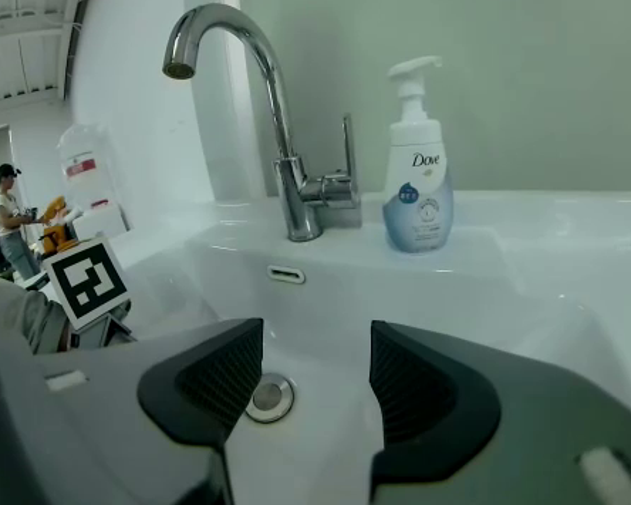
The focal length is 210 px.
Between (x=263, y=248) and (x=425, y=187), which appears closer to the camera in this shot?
(x=425, y=187)

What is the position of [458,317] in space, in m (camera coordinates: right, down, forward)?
(0.125, 0.061, 0.168)

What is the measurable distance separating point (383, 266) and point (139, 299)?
405 mm

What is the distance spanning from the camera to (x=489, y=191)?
19.9 cm

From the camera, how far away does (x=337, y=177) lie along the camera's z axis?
0.725 feet

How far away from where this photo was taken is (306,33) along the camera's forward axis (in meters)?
0.30

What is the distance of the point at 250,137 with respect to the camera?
0.47 meters

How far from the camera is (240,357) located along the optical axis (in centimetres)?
8.3

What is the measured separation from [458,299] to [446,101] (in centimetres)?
31.8

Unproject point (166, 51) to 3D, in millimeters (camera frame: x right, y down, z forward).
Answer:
(-101, -127, 87)

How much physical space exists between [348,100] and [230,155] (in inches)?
11.28

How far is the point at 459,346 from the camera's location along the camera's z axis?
0.216 ft

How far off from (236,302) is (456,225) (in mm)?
312

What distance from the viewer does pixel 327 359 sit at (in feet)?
0.83

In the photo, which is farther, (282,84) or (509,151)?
(509,151)

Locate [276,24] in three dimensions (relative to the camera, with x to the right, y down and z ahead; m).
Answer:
(-0.091, -0.493, 0.311)

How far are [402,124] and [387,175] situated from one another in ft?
0.15

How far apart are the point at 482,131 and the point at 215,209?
52.2cm

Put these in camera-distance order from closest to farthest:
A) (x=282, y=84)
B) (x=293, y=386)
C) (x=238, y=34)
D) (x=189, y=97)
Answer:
(x=238, y=34) → (x=282, y=84) → (x=293, y=386) → (x=189, y=97)

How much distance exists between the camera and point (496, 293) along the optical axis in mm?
147

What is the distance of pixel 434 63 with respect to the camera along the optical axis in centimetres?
10.6

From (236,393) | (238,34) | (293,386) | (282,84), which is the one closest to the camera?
(236,393)
